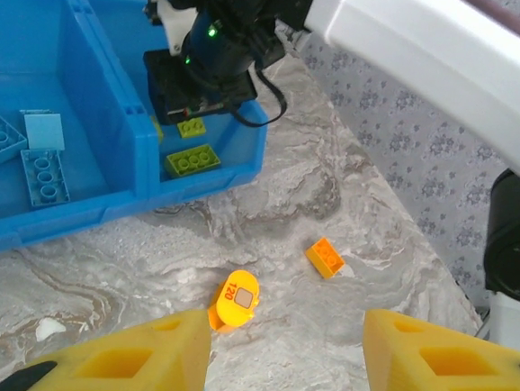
<question>Which one is less deep in the scene, the orange brick near (324, 257) or the table near (349, 186)? Use a full sentence.</question>
<answer>Looking at the orange brick near (324, 257) and the table near (349, 186), what sits nearer the lens is the orange brick.</answer>
<question>To grasp the orange brick near (324, 257), what opening width is needed? Use a full sentence.</question>
<answer>Side to side, the width of the orange brick near (324, 257) is about 4.8 cm.</answer>
